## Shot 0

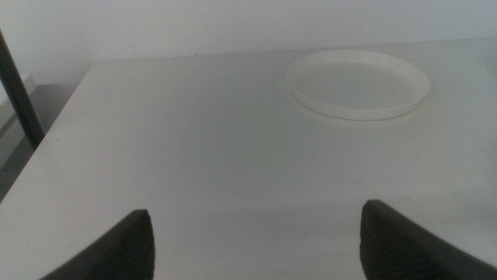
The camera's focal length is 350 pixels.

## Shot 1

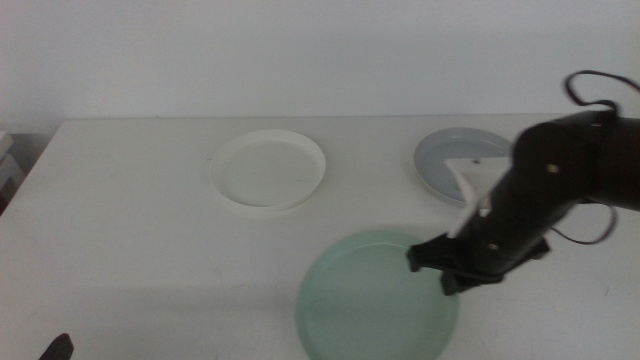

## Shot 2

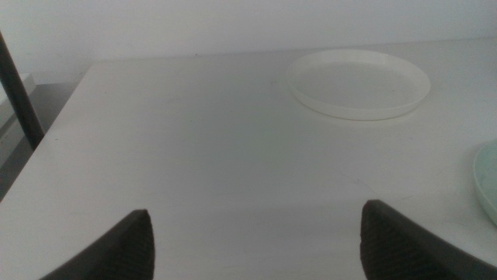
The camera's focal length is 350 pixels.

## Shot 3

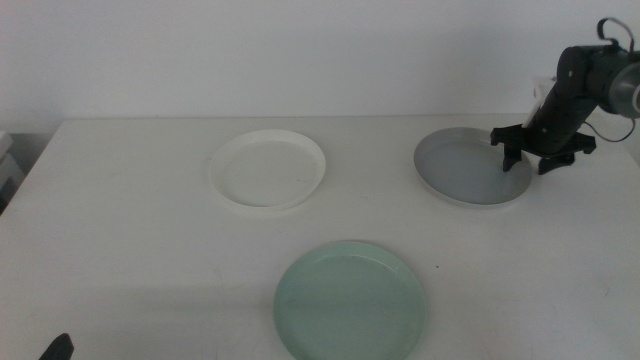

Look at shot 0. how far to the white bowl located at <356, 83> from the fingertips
It measures 43.6 centimeters.
